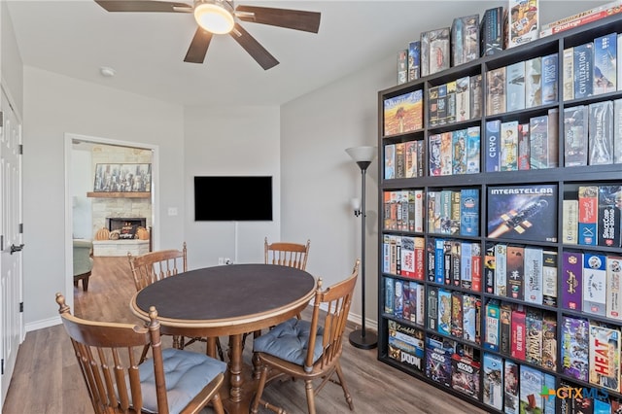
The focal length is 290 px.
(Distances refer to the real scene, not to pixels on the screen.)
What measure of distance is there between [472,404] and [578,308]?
89 cm

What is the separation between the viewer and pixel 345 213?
10.6 ft

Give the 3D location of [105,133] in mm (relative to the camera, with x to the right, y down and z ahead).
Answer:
(-2503, -894, 3506)

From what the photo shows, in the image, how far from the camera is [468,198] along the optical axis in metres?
1.86

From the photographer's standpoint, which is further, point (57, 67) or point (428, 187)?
point (57, 67)

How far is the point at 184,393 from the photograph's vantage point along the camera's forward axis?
4.00 ft

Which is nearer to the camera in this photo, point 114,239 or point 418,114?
point 418,114

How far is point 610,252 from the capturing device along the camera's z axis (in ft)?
4.58

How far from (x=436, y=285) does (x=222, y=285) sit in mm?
1451

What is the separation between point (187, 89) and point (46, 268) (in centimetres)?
254

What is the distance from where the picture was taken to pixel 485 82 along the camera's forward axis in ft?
5.83

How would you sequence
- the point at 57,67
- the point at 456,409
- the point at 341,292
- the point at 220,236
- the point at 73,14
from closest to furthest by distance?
the point at 341,292 < the point at 456,409 < the point at 73,14 < the point at 57,67 < the point at 220,236

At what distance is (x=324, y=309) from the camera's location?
3428 mm

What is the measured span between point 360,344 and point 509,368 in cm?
115

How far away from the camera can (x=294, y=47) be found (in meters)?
2.60

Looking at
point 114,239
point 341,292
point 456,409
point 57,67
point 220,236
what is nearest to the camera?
point 341,292

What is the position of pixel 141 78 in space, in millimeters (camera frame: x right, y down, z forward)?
(-1913, -1453, 3248)

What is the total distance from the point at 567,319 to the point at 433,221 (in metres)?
0.86

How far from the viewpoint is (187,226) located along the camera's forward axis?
4.25 meters

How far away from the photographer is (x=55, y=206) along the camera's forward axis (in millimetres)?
3141

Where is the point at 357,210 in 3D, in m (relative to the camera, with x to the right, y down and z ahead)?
(0.47, 0.03, 2.94)

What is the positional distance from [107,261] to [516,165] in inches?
297

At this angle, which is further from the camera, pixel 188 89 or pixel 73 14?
pixel 188 89
